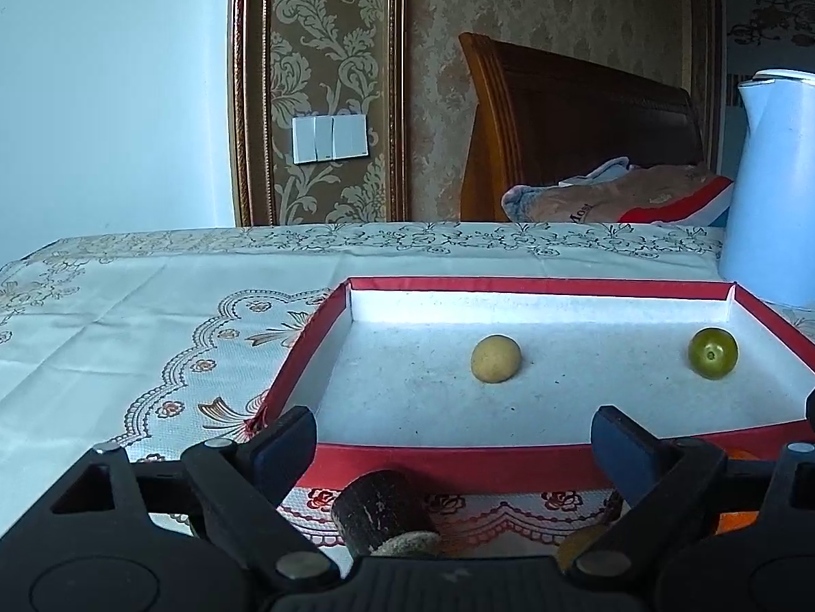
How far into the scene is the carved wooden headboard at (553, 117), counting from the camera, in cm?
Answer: The camera sees the carved wooden headboard at (553, 117) at a depth of 143.1 cm.
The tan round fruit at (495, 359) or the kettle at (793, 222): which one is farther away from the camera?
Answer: Between the kettle at (793, 222) and the tan round fruit at (495, 359), the one that lies farther from the camera is the kettle.
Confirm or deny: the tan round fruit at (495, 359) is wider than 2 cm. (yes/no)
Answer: Yes.
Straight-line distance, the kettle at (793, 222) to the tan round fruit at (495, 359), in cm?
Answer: The segment joining the kettle at (793, 222) and the tan round fruit at (495, 359) has a length of 34.4 cm.
